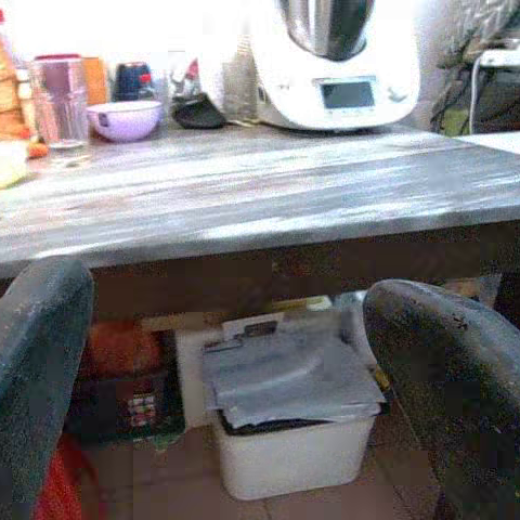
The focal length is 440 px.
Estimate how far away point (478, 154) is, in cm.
59.2
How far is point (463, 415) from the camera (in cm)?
7.0
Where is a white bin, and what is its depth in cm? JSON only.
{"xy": [300, 459], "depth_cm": 87.2}
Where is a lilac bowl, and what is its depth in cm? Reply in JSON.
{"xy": [124, 121], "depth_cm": 77.6}
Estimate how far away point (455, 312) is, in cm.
7.6
